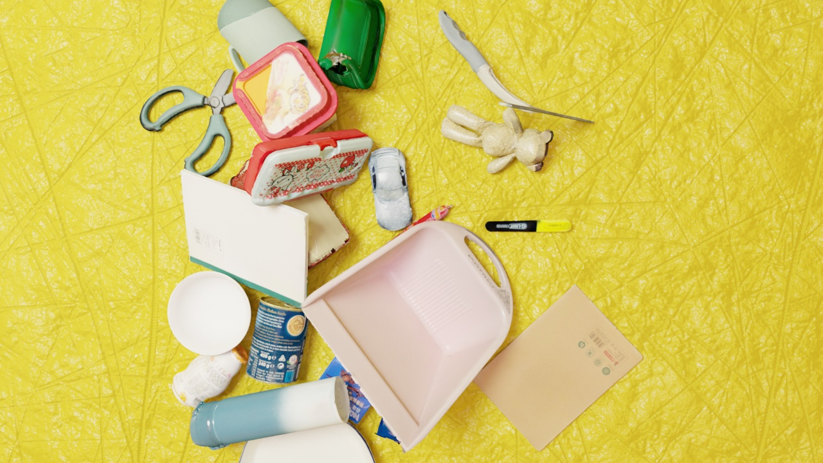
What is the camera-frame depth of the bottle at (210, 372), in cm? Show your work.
Edge pixels: (178, 400), (242, 347)
True size across the line of sight ≈ 12.1 cm
Size in pixels = √((242 − 178)² + (400 − 347)²) = 83 px
Focal length ≈ 590 px
Distance from the camera = focal length × true size ÷ size in pixels = 590 × 12.1 ÷ 83 = 86.0 cm
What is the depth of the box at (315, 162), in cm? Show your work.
Edge pixels: (244, 174), (369, 154)
True size across the line of sight ≈ 16.7 cm
Size in pixels = √((369 − 244)² + (174 − 154)²) = 127 px
Distance from the camera = focal length × true size ÷ size in pixels = 590 × 16.7 ÷ 127 = 77.6 cm
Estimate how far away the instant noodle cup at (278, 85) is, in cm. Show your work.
Edge pixels: (260, 58), (310, 132)
True size across the line of sight ≈ 12.2 cm
Size in pixels = √((310 − 260)² + (132 − 58)²) = 89 px
Distance from the camera = focal length × true size ÷ size in pixels = 590 × 12.2 ÷ 89 = 80.9 cm
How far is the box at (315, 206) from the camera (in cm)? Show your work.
Edge pixels: (248, 160), (334, 252)
True size across the line of sight ≈ 17.5 cm
Size in pixels = √((334 − 248)² + (252 − 160)²) = 126 px
Distance from the camera = focal length × true size ÷ size in pixels = 590 × 17.5 ÷ 126 = 81.9 cm
